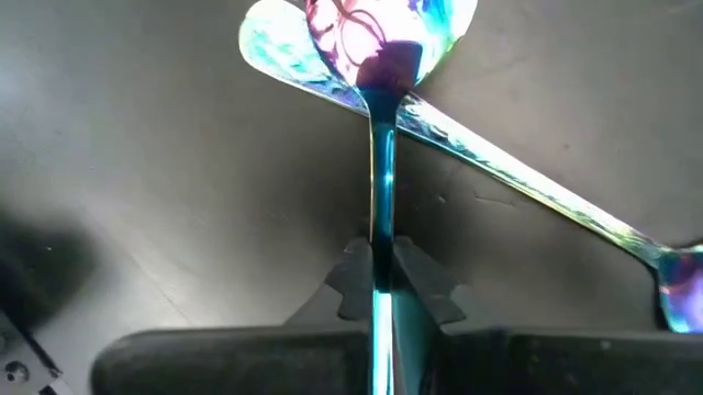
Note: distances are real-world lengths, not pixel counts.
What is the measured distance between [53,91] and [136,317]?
8.2 cm

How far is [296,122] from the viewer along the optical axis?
10.9 centimetres

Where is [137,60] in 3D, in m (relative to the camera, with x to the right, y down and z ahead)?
(-0.067, -0.043, 0.112)

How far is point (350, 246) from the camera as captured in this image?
0.10 m

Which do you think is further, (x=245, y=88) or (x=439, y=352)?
(x=245, y=88)

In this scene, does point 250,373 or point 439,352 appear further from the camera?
point 439,352

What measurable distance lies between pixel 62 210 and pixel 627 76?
183 mm

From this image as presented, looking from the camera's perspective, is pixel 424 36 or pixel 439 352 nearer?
pixel 439 352

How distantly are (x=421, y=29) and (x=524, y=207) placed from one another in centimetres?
5.9

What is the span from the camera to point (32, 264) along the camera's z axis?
0.13m

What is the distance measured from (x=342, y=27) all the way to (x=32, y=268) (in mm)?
140

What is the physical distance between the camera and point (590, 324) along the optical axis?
0.362 feet

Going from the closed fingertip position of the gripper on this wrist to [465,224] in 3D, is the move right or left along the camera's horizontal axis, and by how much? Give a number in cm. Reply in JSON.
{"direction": "right", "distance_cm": 2.5}

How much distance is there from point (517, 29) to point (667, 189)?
62 millimetres

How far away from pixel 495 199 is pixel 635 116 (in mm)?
43

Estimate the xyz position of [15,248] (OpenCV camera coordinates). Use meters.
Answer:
(-0.122, 0.018, 0.130)

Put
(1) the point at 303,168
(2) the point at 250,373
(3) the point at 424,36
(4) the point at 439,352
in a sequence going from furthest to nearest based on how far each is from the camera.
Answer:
(1) the point at 303,168
(3) the point at 424,36
(4) the point at 439,352
(2) the point at 250,373

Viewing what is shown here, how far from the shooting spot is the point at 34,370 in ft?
0.44

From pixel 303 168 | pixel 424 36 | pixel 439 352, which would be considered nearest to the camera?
pixel 439 352

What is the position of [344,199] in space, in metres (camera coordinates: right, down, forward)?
(-0.002, 0.000, 0.112)

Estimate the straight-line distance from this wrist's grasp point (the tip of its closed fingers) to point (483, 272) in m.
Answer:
0.03

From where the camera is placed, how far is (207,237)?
120 millimetres

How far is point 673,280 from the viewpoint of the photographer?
10.5cm

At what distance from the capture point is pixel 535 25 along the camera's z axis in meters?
0.10

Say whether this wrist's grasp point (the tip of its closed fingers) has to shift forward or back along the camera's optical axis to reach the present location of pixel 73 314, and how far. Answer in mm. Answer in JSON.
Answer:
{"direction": "forward", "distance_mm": 23}

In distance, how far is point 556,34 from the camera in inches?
3.82

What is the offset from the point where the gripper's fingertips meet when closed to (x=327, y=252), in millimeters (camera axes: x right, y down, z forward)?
(-18, -1, 7)
